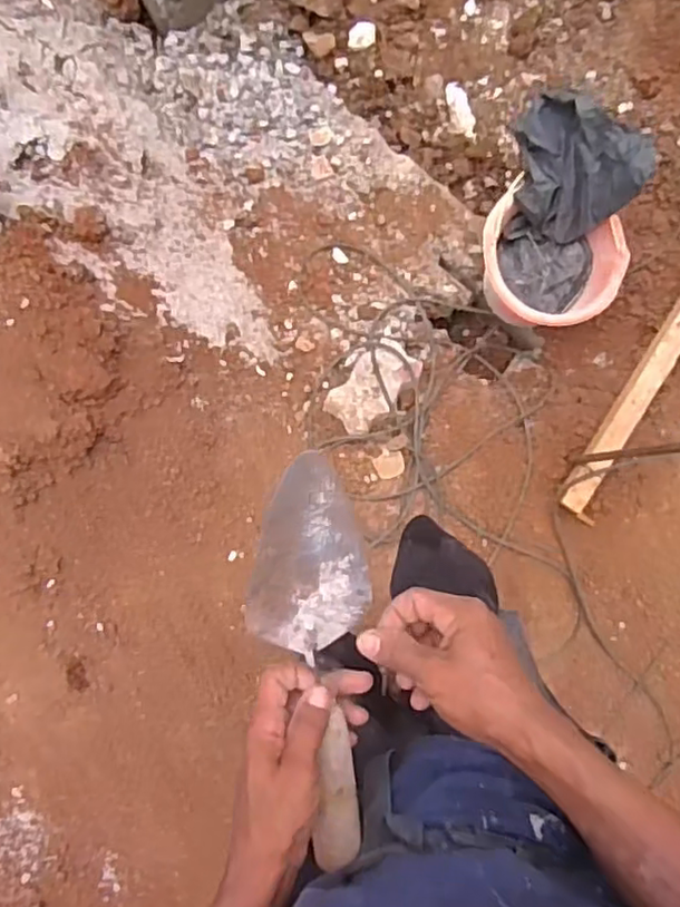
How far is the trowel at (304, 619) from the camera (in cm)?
48.5
